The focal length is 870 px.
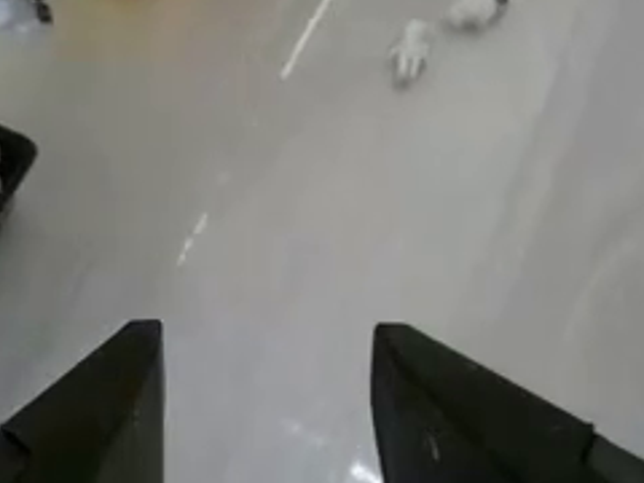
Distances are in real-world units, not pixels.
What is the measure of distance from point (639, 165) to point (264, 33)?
0.681 ft

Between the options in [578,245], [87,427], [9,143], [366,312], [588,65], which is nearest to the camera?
[87,427]

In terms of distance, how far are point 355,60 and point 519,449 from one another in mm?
410

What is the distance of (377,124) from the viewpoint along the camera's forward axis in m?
0.46

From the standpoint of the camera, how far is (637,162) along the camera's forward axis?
1.567 ft

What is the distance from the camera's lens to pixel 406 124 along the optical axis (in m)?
0.46

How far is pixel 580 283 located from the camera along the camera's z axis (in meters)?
0.45

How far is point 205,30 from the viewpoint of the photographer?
45.9 cm

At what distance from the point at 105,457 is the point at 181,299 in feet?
1.10

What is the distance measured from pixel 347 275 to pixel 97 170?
132 mm

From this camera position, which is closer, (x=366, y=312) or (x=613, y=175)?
(x=366, y=312)

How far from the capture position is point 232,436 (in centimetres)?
38.3

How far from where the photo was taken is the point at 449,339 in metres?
0.42

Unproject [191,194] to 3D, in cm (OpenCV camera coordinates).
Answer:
(-6.5, -2.3, 42.2)

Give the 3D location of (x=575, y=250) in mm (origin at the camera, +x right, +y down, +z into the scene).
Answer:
(122, 4, 451)

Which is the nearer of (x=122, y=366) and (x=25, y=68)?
(x=122, y=366)

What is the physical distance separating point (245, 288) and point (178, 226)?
4.4 cm

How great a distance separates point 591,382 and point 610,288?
49 millimetres

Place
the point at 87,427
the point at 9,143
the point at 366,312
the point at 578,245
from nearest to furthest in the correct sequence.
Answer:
the point at 87,427
the point at 9,143
the point at 366,312
the point at 578,245

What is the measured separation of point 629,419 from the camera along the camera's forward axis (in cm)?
42.3

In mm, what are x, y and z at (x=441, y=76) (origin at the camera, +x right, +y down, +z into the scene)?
(62, -89, 475)

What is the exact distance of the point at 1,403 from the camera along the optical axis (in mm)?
367

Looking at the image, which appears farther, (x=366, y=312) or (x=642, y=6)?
(x=642, y=6)
